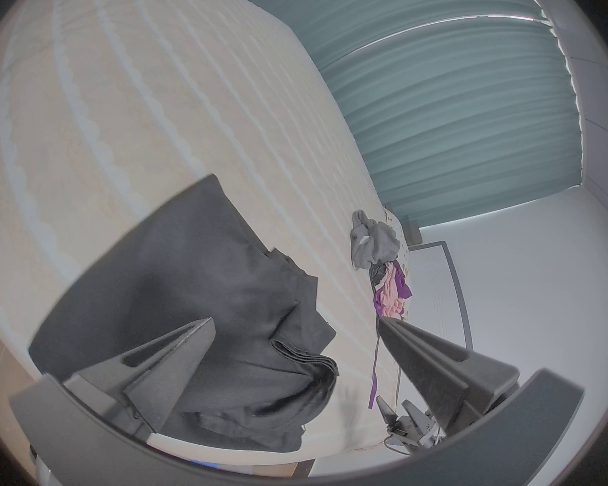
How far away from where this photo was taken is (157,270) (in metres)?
0.114

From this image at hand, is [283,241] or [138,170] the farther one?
[283,241]

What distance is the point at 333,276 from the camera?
0.385m

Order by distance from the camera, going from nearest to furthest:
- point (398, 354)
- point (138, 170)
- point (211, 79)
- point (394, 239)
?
point (398, 354) < point (138, 170) < point (211, 79) < point (394, 239)

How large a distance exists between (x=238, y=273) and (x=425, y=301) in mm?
1350

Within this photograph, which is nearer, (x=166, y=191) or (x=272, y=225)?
(x=166, y=191)

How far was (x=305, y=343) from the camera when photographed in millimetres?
244

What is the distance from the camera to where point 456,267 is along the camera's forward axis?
1.137 meters

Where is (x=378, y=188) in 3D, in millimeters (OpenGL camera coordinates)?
(707, 510, -1594)

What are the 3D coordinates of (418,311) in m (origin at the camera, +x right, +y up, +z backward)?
(0.783, -0.469, -1.069)

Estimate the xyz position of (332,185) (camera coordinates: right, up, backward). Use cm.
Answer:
(8.0, 16.3, -49.0)

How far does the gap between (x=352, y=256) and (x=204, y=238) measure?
0.414 m

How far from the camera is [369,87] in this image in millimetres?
1041

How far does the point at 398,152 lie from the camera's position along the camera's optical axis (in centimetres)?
130.6

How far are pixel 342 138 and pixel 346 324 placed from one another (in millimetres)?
793

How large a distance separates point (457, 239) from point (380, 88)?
55.67 inches

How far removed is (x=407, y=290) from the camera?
650 millimetres

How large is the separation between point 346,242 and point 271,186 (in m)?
0.288

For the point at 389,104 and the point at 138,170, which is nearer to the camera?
the point at 138,170

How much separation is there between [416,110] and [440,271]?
1.249 metres

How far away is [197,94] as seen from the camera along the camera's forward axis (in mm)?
170

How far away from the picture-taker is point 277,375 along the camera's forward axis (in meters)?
0.185

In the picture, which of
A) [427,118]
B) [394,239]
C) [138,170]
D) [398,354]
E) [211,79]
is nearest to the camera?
[398,354]
